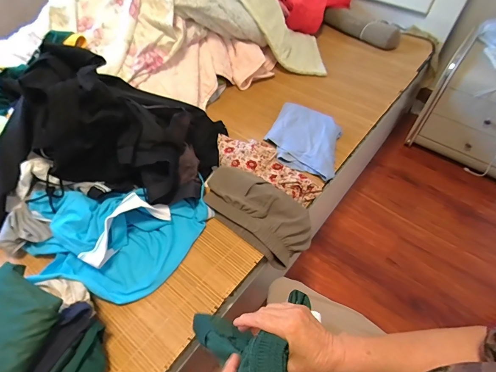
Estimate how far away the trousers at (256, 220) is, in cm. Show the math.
Opposite edges: (213, 170), (305, 249)
Actual size ≈ 32.7 cm
Size in the image = √((305 - 213)² + (249 - 170)²) = 121 px
Focal length ≈ 300 px
Depth = focal length · actual size / size in the image = 300 · 32.7 / 121 = 81.1 cm
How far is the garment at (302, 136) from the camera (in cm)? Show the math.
Opposite edges: (264, 136), (334, 163)
Actual size ≈ 24.5 cm
Size in the image = √((334 - 264)² + (163 - 136)²) = 75 px
Depth = focal length · actual size / size in the image = 300 · 24.5 / 75 = 98.0 cm
